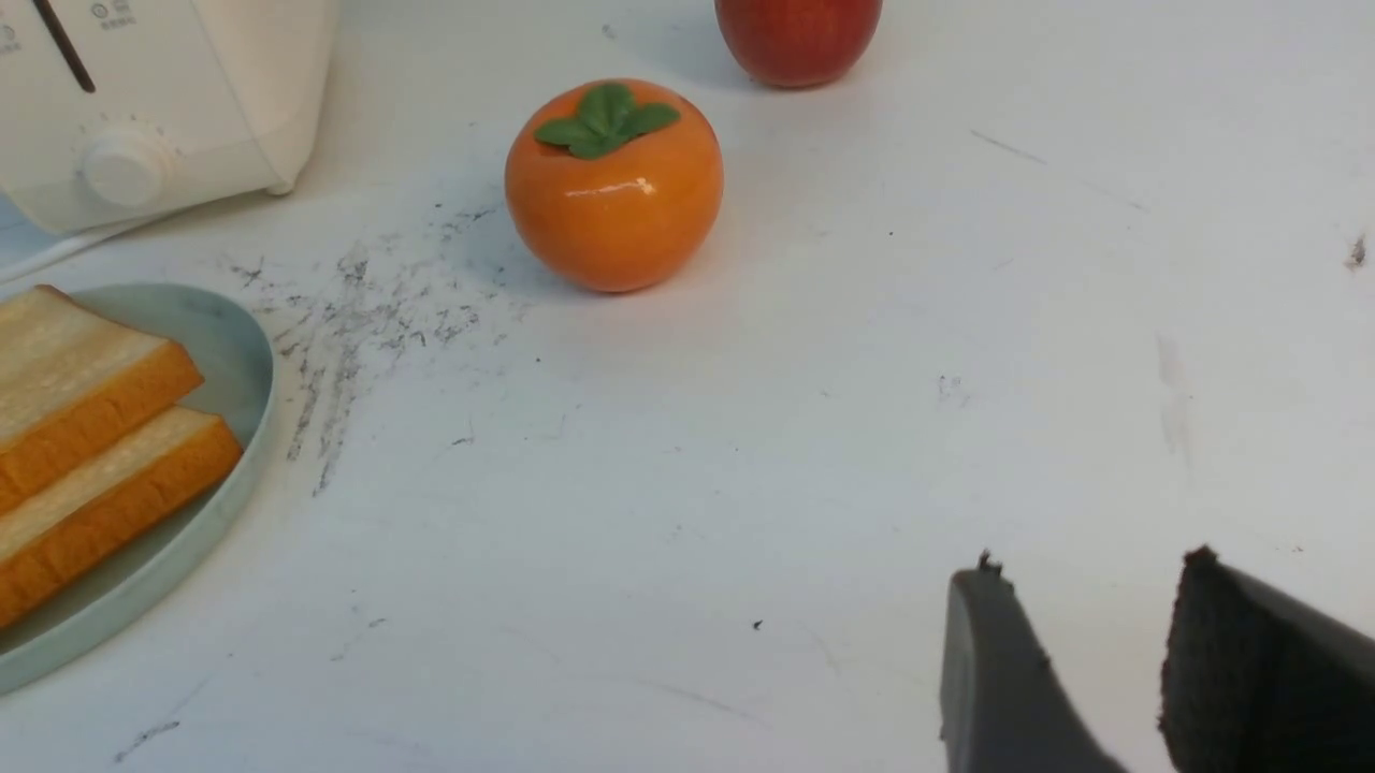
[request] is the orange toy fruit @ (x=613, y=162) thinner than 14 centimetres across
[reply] Yes
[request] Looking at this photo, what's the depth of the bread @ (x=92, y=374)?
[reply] Around 25.2 centimetres
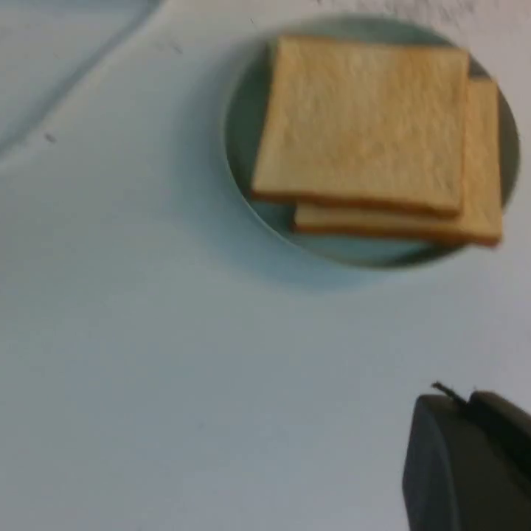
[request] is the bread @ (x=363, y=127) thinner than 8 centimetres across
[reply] No
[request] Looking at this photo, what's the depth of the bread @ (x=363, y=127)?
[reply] Around 36.9 centimetres
